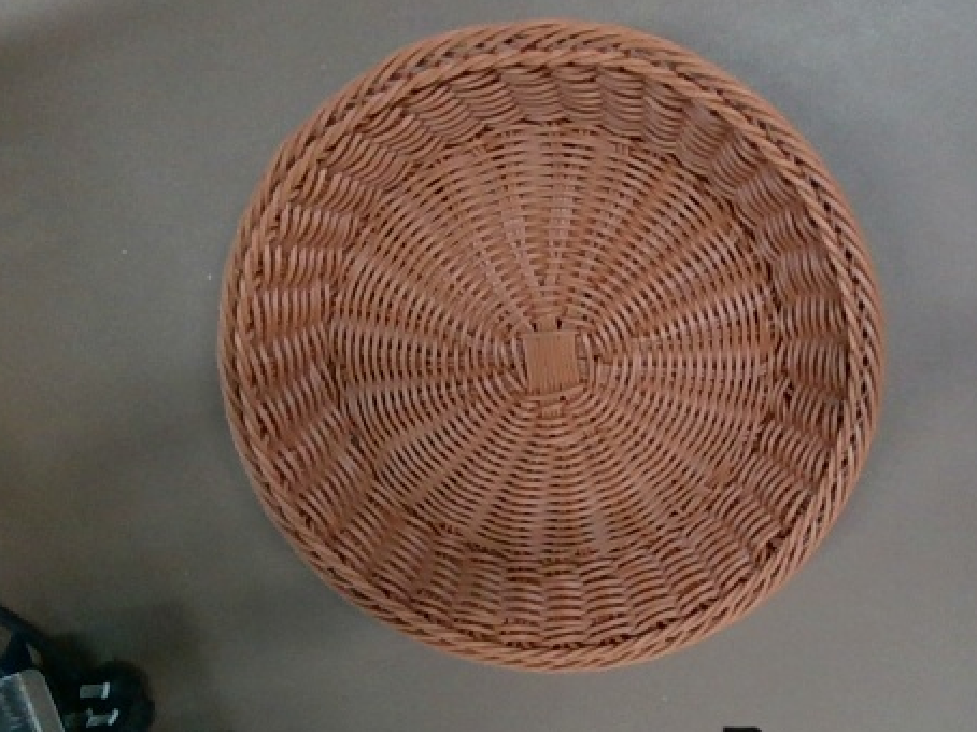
Q1. From this photo, how wide is the round reddish-brown basket at (549, 336)?
A1. 287 millimetres.

